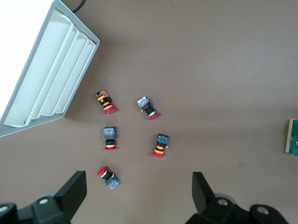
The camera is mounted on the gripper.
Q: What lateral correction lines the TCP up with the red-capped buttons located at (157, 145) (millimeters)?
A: Around 34 millimeters right.
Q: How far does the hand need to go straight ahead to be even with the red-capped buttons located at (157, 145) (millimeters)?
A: 440 millimeters from the fingertips.
